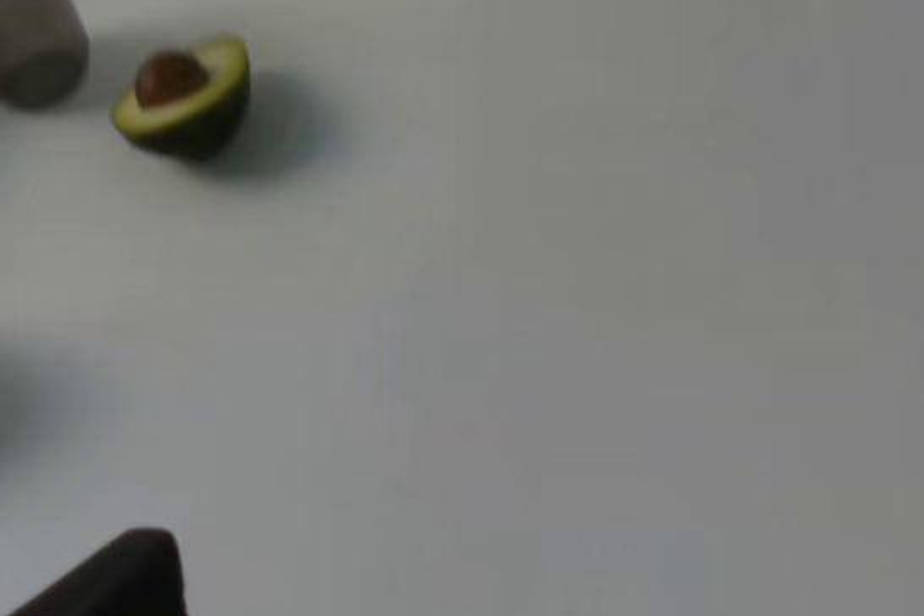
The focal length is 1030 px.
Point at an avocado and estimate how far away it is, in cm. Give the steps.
Position in the image: (181, 93)
Opposite edges: (153, 151), (229, 37)
Apparent span = √((229 − 153)² + (151 − 37)²) = 137 px
Physical span ≈ 6.5 cm
Depth = focal length × physical span ÷ apparent span = 1030 × 6.5 ÷ 137 = 48.9 cm
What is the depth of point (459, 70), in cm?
51.5
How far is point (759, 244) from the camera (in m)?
0.447
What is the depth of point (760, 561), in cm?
35.8
